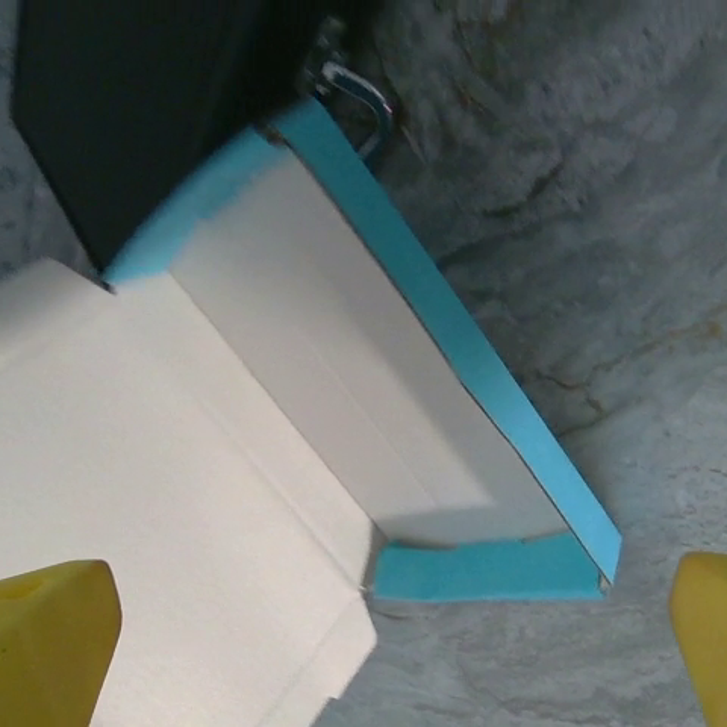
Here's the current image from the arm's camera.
How should the gripper move laterally to back off from the case seen at (162, 106): to the right or to the left?
Options: left | right
right
Based on this camera view, which vertical direction (up or down) moves the gripper toward the metal latch seen at (359, 94)?
Options: down | up
up
which side of the image does the box seen at (253, 394) need to move toward to line up with the gripper?
Options: left | right
right
